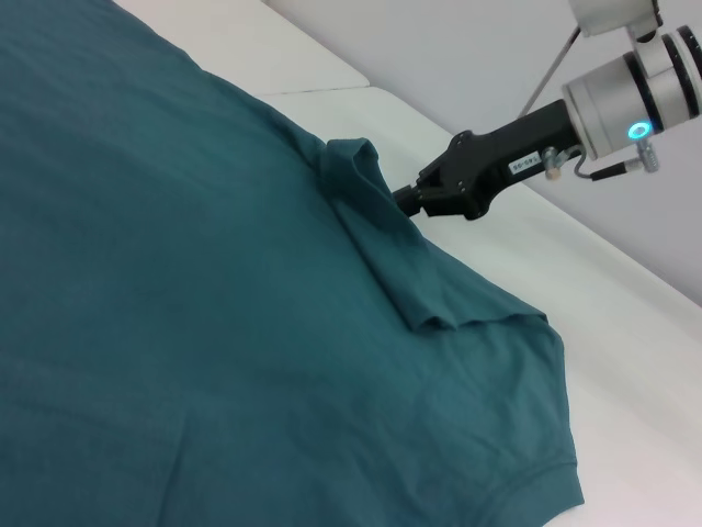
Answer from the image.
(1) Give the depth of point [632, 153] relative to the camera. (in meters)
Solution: 0.733
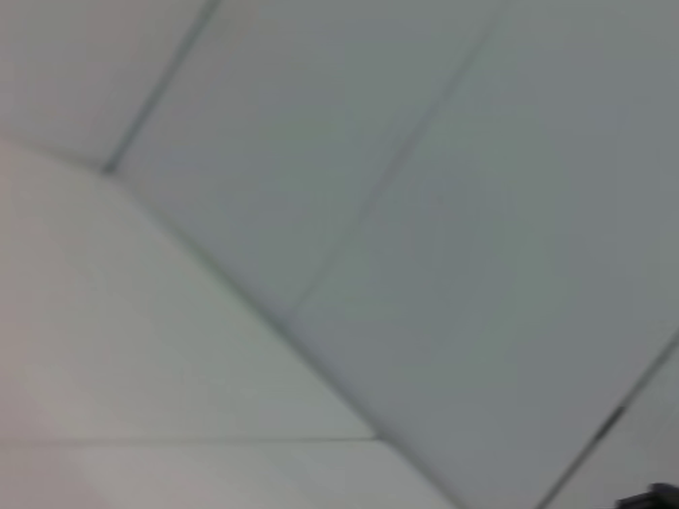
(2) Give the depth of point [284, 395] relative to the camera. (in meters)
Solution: 0.868
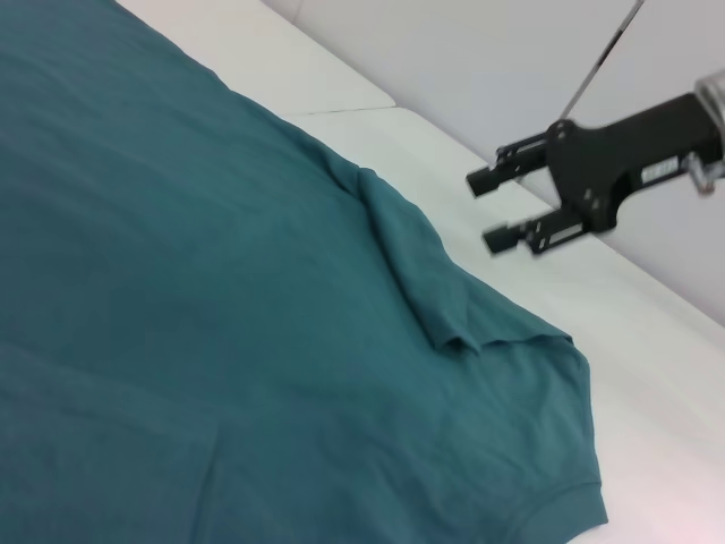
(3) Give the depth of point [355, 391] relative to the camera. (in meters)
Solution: 0.373
